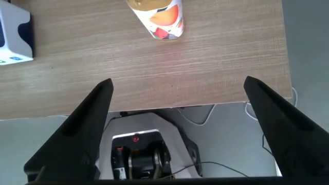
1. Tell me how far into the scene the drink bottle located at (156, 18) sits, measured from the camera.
Roughly 21.7 centimeters from the viewpoint.
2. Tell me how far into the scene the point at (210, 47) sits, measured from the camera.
Roughly 31.2 centimeters from the viewpoint.
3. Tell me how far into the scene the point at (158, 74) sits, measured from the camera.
Roughly 32.4 centimeters from the viewpoint.
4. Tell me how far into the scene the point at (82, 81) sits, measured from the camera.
Roughly 34.2 centimeters from the viewpoint.
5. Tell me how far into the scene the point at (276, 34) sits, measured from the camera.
Roughly 28.7 centimeters from the viewpoint.
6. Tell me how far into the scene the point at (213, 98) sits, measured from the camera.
Roughly 30.8 centimeters from the viewpoint.
